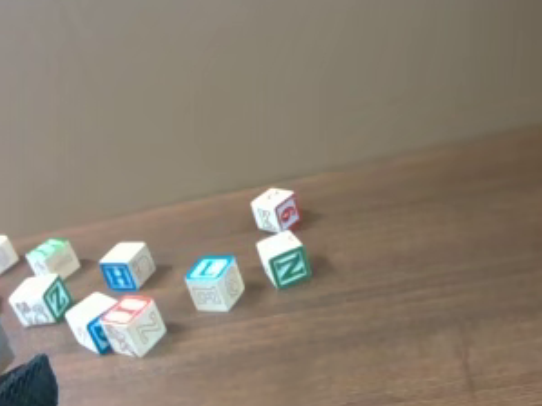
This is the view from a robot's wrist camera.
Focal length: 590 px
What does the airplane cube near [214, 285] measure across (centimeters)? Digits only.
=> 3.9
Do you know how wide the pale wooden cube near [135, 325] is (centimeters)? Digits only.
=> 4.3
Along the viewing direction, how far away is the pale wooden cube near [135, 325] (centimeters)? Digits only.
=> 41.2
